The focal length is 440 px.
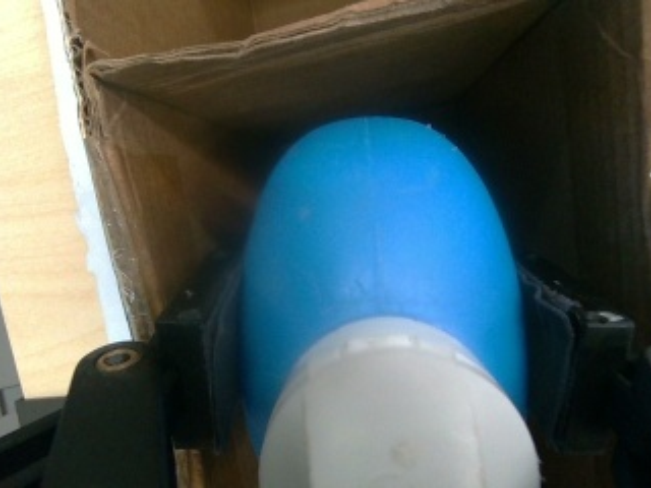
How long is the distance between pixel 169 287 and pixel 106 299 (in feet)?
0.730

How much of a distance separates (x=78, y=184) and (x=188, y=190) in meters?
0.199

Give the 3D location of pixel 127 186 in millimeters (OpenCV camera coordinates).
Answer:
(-38, -11, 84)

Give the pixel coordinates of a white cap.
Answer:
(399, 407)

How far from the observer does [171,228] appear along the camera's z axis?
85 millimetres

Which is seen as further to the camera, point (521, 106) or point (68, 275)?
point (68, 275)

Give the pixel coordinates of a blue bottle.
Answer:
[379,257]

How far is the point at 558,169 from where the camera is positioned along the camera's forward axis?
10.4cm

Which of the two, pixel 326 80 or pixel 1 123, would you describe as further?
pixel 1 123

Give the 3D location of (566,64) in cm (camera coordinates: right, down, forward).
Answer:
(5.1, -3.8, 9.3)

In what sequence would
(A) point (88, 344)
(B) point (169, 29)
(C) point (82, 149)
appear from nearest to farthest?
(B) point (169, 29), (C) point (82, 149), (A) point (88, 344)

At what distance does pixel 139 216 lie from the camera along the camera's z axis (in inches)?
3.41

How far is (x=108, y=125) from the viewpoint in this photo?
0.265ft

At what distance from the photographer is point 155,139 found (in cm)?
9.6

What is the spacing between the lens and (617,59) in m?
0.077

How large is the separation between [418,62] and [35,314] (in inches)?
11.98

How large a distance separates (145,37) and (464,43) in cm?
7.3

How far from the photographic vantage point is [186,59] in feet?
0.257

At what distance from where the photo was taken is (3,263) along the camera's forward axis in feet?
0.958
